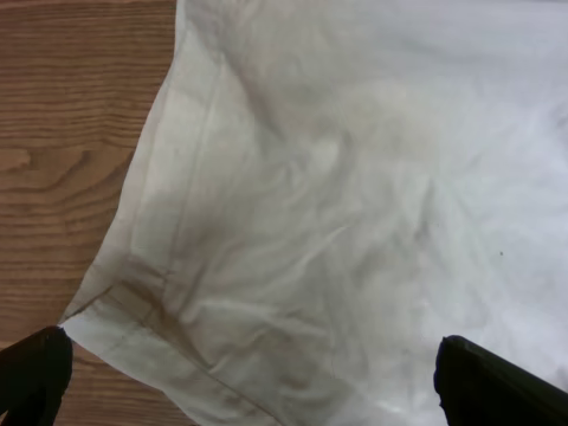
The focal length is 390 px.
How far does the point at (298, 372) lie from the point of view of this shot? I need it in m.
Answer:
0.236
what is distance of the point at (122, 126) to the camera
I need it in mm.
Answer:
231
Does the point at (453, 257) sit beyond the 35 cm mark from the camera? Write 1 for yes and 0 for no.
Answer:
0
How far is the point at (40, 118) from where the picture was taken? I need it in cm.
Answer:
23.0
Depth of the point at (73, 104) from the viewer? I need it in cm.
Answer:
23.0
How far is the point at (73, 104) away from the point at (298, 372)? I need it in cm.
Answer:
21.7
